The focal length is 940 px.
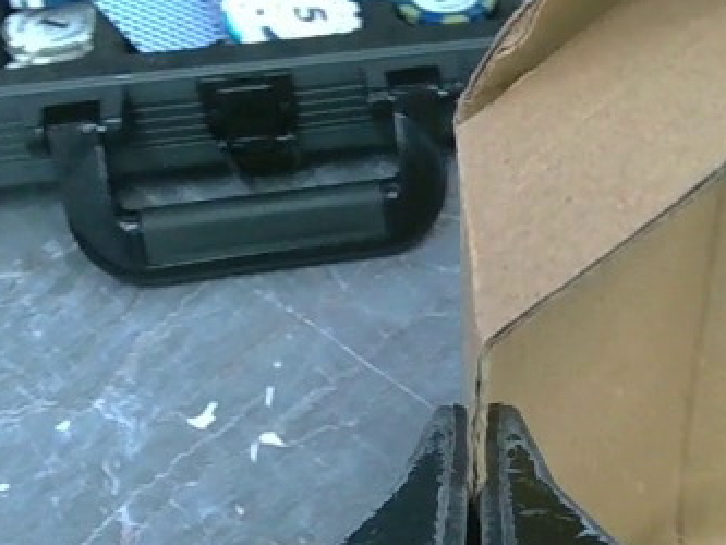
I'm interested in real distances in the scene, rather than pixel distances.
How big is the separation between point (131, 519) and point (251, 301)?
0.09 meters

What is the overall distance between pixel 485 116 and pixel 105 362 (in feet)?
0.80

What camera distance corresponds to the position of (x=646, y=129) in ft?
0.33

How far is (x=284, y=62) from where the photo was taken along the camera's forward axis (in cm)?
35.3

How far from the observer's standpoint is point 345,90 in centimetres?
36.1

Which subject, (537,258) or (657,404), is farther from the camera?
(657,404)

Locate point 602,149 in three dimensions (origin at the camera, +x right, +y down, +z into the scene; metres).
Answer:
(0.028, -0.014, 0.106)

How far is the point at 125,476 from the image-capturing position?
31.3 cm

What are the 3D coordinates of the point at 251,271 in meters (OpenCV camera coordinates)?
(-0.040, 0.000, 0.362)

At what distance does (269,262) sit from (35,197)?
109 millimetres

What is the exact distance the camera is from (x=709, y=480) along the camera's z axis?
0.25m

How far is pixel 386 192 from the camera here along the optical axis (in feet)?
1.16

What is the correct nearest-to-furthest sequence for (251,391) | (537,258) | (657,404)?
1. (537,258)
2. (657,404)
3. (251,391)

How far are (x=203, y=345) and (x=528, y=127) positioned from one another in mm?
242

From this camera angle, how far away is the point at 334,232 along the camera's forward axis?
0.36 m

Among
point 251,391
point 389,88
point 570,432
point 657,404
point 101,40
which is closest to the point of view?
point 570,432

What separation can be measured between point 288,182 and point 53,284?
0.320ft

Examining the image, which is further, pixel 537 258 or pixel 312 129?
pixel 312 129

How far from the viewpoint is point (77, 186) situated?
1.148ft

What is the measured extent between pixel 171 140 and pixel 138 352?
82 mm

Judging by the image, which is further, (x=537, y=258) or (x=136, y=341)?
(x=136, y=341)

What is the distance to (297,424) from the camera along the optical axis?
320mm

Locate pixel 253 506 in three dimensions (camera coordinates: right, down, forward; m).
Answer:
(-0.033, 0.074, 0.301)
